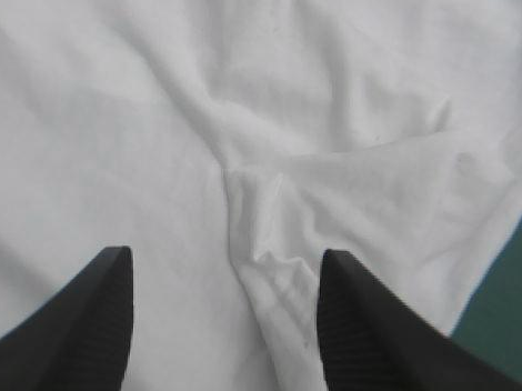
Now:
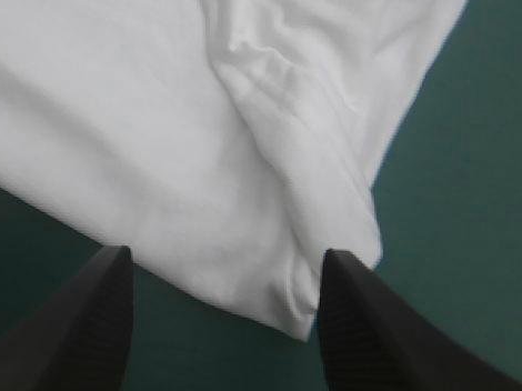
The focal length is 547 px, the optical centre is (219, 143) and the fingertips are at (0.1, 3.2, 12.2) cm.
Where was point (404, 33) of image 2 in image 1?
[448, 253]
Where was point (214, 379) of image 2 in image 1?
out of view
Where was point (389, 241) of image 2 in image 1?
out of view
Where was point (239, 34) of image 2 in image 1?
[264, 241]
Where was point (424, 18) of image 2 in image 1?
[471, 239]
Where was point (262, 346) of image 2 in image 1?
out of view
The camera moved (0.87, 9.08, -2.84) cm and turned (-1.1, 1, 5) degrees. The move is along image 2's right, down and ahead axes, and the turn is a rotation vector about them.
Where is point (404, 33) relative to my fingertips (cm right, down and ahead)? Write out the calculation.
Same point in image 1: (448, 253)
Lens distortion: small
Without the rotation = (448, 253) rotated by (1.1, -1, -5) degrees = (444, 222)
Shift in y = 222 - 33 = 189 px
Pixels from centre = 222 - 143 = 79 px
Depth = (focal length * move down - pixels from centre * move ahead) / shift = (547 * 9.08 - 79 * (-2.84)) / 189 = (4966.76 - (-224.36)) / 189 = 5191.12 / 189 = 27.5 cm
Right of the camera = (x - centre x) * depth / focal length = (404 - 219) * 27.5 / 547 = 9.3 cm
Down from the camera = (y - centre y) * depth / focal length = (33 - 143) * 27.5 / 547 = -5.5 cm
From the fingertips = (right, down, depth) - fingertips = (9.3, -5.5, 27.5) - (0.1, 3.2, 12.2) = (9.2, -8.7, 15.3) cm
Is that point where the fingertips would close? no
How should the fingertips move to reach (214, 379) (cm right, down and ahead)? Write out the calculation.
Same point in image 1: out of view, so can't triangulate
Depth by eye: about 25.8 cm
Right of the camera = (x - centre x) * depth / focal length = (214 - 219) * 25.8 / 547 = -0.2 cm
Down from the camera = (y - centre y) * depth / focal length = (379 - 143) * 25.8 / 547 = 11.1 cm
From the fingertips = (right, down, depth) - fingertips = (-0.2, 11.1, 25.8) - (0.1, 3.2, 12.2) = (-0.3, 7.9, 13.6) cm
Is that point where the fingertips would close? no
